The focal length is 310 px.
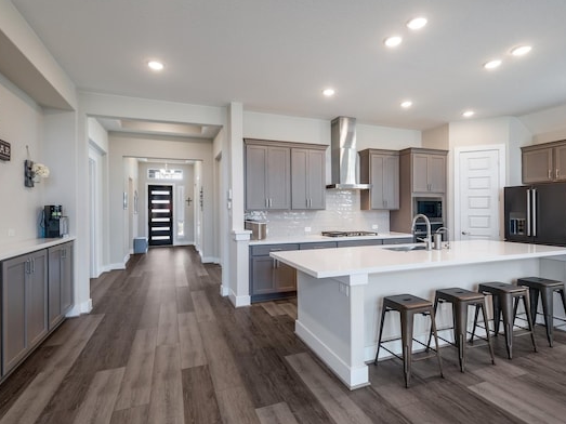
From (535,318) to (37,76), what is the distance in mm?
5333

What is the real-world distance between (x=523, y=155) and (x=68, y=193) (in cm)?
666

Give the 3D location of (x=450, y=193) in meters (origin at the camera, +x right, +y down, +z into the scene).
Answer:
(2.96, -0.33, 5.47)

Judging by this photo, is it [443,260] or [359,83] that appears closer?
[443,260]

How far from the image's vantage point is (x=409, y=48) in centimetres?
296

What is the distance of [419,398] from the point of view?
2.07 metres

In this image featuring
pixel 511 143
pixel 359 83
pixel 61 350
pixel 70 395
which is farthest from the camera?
pixel 511 143

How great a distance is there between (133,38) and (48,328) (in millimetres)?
2814

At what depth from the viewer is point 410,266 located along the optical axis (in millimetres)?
2294

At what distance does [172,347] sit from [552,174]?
570 centimetres

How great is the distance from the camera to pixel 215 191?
282 inches

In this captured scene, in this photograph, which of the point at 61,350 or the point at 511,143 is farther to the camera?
the point at 511,143

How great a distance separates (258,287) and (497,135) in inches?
182

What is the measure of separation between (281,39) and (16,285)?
2954 millimetres

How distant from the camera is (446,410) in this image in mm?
1939

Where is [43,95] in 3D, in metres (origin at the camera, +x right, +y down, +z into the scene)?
(-2.52, -1.23, 3.35)

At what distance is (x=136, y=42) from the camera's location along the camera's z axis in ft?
9.41

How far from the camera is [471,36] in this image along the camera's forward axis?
109 inches

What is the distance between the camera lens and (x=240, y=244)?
14.0 feet

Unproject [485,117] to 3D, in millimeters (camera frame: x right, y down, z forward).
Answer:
(3386, -1580, 5196)

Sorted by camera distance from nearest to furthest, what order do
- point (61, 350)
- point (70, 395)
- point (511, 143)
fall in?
point (70, 395)
point (61, 350)
point (511, 143)

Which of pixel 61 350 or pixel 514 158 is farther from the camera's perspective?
pixel 514 158

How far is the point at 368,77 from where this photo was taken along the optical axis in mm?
3632
